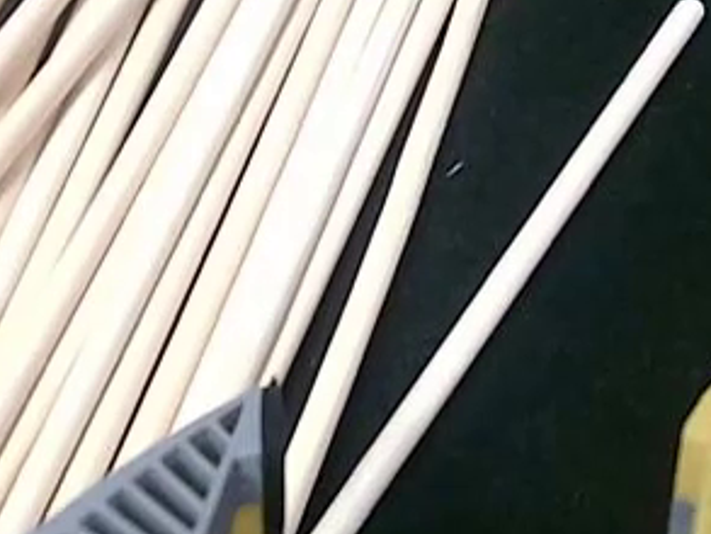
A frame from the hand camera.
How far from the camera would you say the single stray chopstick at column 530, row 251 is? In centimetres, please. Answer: Estimated at 18.9 cm.
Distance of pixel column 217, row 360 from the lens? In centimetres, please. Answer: It's 17.6 cm away.
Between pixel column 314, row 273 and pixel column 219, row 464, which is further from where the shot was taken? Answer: Pixel column 314, row 273.
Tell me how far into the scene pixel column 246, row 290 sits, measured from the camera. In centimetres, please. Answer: It's about 18.0 cm away.
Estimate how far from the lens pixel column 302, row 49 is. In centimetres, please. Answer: The depth is 19.5 cm.
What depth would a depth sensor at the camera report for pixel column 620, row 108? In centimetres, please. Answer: Maybe 20.0 cm.
